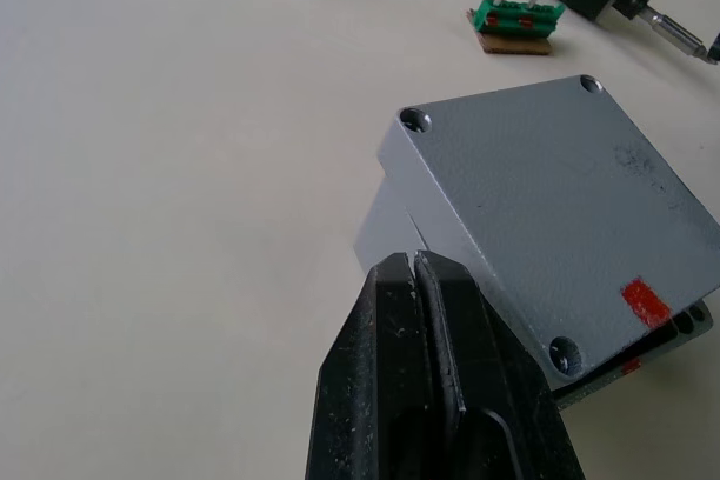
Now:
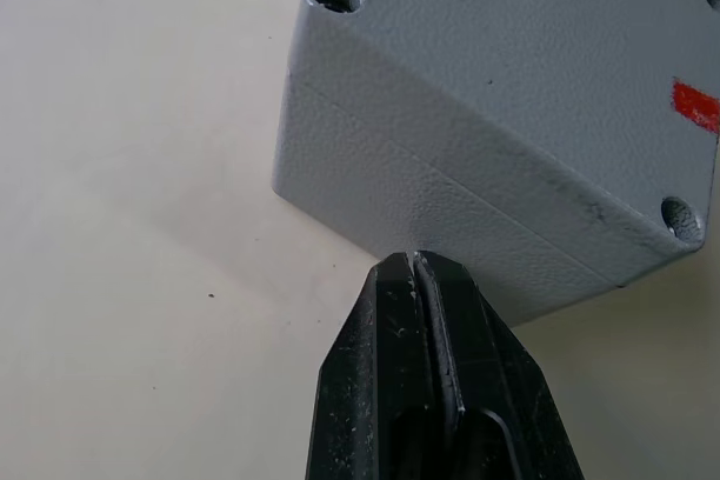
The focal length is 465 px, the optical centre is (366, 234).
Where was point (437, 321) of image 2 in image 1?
on the gripper
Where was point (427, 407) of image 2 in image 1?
on the gripper
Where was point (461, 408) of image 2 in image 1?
on the gripper
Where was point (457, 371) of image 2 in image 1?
on the gripper
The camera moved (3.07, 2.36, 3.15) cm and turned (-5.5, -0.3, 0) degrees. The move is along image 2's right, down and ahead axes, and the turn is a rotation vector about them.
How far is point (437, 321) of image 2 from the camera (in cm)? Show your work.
Same point in image 1: it moves with the camera, so can't triangulate
Estimated depth: about 7.2 cm
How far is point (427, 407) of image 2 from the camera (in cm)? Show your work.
Same point in image 1: it moves with the camera, so can't triangulate
Estimated depth: about 5.8 cm
